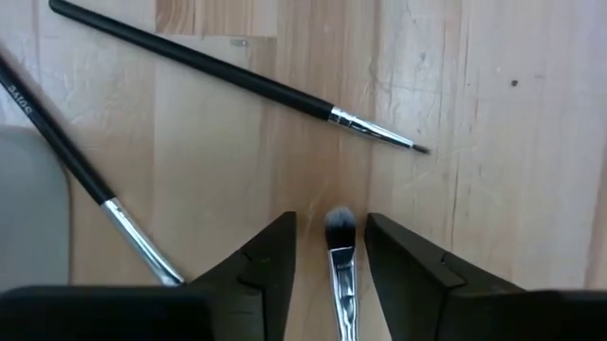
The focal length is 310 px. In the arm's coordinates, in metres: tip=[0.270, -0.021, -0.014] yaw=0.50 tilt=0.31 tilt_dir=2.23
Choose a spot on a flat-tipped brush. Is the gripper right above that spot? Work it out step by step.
Flat-tipped brush: at (339, 260)
Spot straight below the gripper: (333, 224)
Offset right in the image: about 0.002 m
Offset up in the image: about -0.013 m
Image right, in the arm's axes = (cos(yaw), sin(yaw)) = (cos(0.50), sin(0.50)) = (0.878, 0.479)
Image up, in the arm's axes = (-sin(yaw), cos(yaw)) = (-0.479, 0.878)
Move = offset right * image right + offset up * image up = 0.002 * (0.878, 0.479) + (-0.013) * (-0.479, 0.878) = (0.008, -0.010) m
Goal = tip + move = (0.270, -0.021) + (0.008, -0.010) = (0.278, -0.031) m
Length of the move = sqrt(0.008^2 + (-0.010)^2) = 0.013 m
Lined up (within 0.02 m)? 0.013 < 0.02, so yes
